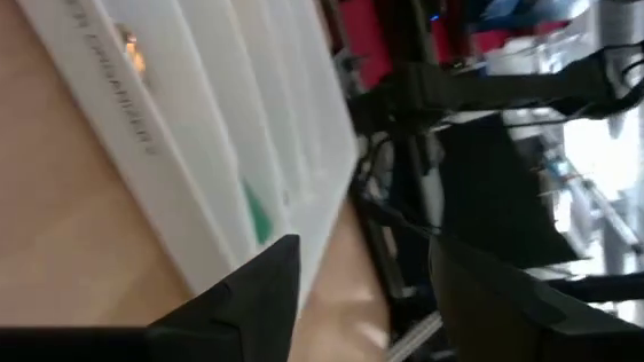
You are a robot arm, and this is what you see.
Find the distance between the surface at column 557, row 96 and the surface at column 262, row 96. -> 0.406 meters
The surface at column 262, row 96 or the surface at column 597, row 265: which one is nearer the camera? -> The surface at column 262, row 96
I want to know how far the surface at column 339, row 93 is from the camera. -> 0.433 meters
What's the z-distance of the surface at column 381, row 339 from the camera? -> 0.592 meters
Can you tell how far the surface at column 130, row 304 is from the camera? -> 0.186 meters
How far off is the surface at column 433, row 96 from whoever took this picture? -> 0.471 meters
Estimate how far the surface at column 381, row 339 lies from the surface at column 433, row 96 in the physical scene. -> 0.386 meters
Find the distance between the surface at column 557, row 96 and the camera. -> 0.493 meters
